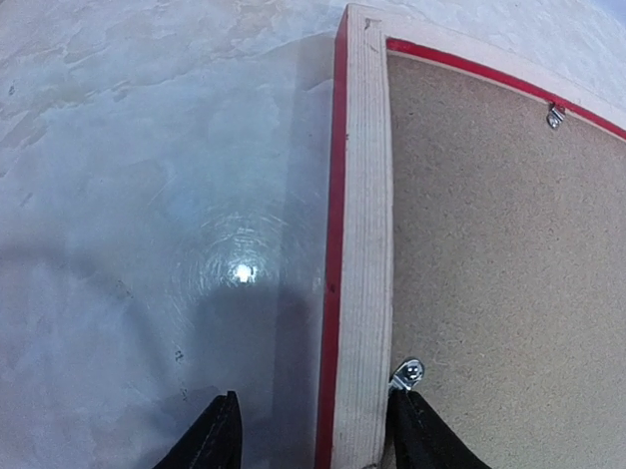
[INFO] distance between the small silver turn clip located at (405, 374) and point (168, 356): 7.4 cm
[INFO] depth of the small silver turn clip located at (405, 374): 10.2 cm
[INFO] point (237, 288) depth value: 10.6 cm
